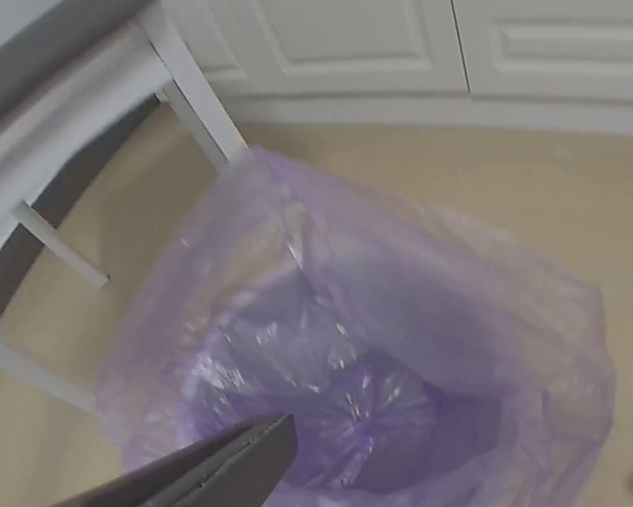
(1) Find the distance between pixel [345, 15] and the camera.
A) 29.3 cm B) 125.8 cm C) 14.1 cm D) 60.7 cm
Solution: D
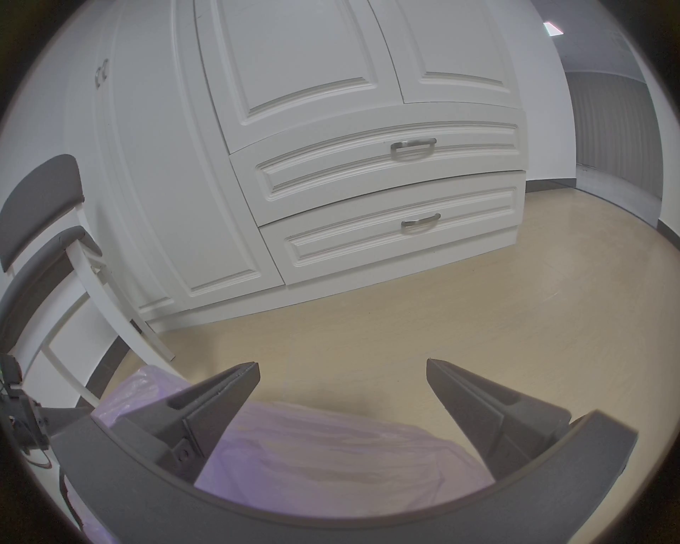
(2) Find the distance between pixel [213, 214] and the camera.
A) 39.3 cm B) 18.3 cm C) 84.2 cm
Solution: A
